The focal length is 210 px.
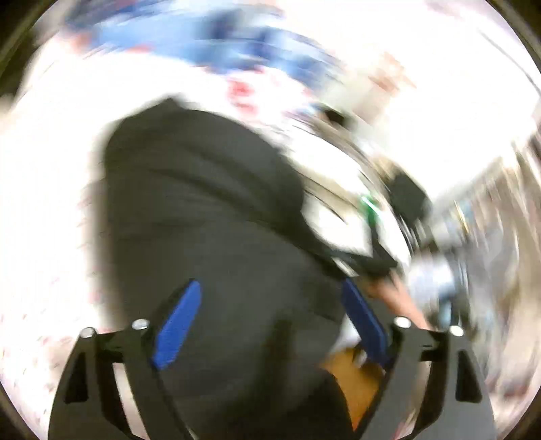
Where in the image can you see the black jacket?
[210, 230]

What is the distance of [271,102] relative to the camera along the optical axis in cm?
78.2

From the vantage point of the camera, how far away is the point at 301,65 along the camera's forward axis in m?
1.042

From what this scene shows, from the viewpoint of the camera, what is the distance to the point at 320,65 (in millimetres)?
1090

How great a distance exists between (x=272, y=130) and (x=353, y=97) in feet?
3.363

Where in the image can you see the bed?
[44, 189]

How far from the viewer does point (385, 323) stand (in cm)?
7.2

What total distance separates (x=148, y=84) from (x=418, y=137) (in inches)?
61.22

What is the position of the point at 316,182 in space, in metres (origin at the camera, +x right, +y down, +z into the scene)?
(0.137, -0.133, 0.609)

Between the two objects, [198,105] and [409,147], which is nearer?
[198,105]

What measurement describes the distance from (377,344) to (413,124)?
5.162 ft

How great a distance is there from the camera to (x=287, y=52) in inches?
35.66

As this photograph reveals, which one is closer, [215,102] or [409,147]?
[215,102]

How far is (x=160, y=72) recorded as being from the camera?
533mm

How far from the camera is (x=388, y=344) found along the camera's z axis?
0.063 m

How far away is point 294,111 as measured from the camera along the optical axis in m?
0.913

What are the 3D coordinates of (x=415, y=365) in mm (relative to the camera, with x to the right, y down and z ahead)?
(49, 47, 45)

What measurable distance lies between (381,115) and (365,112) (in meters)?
0.132

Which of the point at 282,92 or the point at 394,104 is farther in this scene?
the point at 394,104
